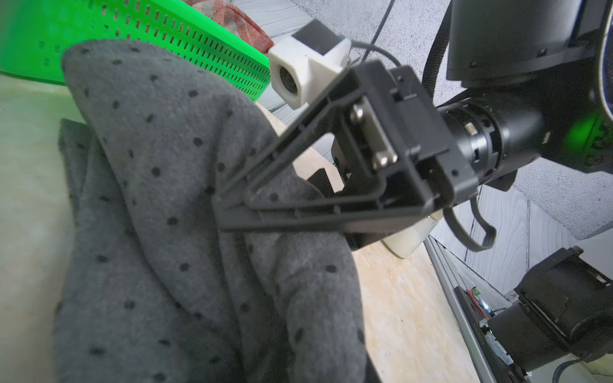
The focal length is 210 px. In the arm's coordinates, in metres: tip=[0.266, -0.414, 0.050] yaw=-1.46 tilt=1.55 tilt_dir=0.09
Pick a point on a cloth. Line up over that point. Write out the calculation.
Cloth: pixel (188, 302)
Spot straight below the gripper: (311, 320)
Error right in the image ≈ -0.049 m
Error up in the image ≈ 0.006 m
Image right, in the arm's axes = (cos(yaw), sin(yaw)) = (cos(-1.46), sin(-1.46)) = (0.111, -0.994)
Image up, in the arm's axes = (-sin(yaw), cos(yaw)) = (0.994, 0.111)
Move = error right × image right + error up × image up = -0.049 × (0.111, -0.994) + 0.006 × (0.994, 0.111) = (0.001, 0.049) m
Target = tip + move = (0.266, -0.414) + (0.001, 0.049) = (0.267, -0.365) m
Distance to move = √(0.001² + 0.049²) = 0.049 m
Lined up to begin with (within 0.02 m)? 0.049 ≥ 0.02, so no
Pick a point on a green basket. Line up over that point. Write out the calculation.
Green basket: pixel (158, 27)
Spot straight below the gripper: (311, 320)
Error right in the image ≈ -0.171 m
Error up in the image ≈ 0.157 m
Image right, in the arm's axes = (cos(yaw), sin(yaw)) = (cos(-1.46), sin(-1.46)) = (0.111, -0.994)
Image up, in the arm's axes = (-sin(yaw), cos(yaw)) = (0.994, 0.111)
Move = error right × image right + error up × image up = -0.171 × (0.111, -0.994) + 0.157 × (0.994, 0.111) = (0.137, 0.187) m
Target = tip + move = (0.266, -0.414) + (0.137, 0.187) = (0.403, -0.227) m
Distance to move = √(0.137² + 0.187²) = 0.232 m
Lined up to begin with (within 0.02 m)? 0.232 ≥ 0.02, so no
